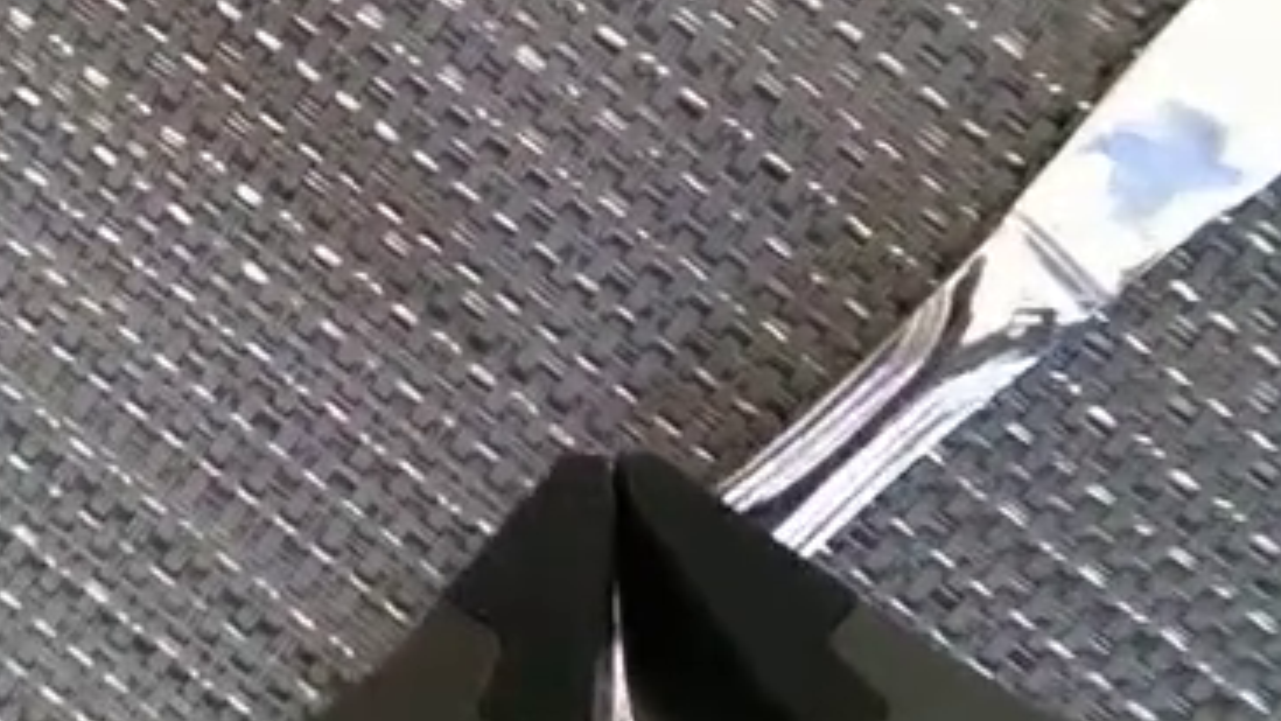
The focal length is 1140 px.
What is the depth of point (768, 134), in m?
0.115
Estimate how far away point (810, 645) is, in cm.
6.8
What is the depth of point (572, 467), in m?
0.100
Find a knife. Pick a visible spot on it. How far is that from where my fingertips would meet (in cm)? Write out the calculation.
Where the fingertips would meet: pixel (628, 508), depth: about 10.9 cm
Knife: pixel (1223, 54), depth: about 10.9 cm
Forward = object depth - fingertip depth = 10.9 - 10.9 = 0.0 cm
Right of the fingertips: about 5.8 cm
Down from the fingertips: about -4.4 cm
Total distance = sqrt(forward^2 + right^2 + down^2) = sqrt(0.0^2 + 5.8^2 + (-4.4)^2) = 7.3 cm
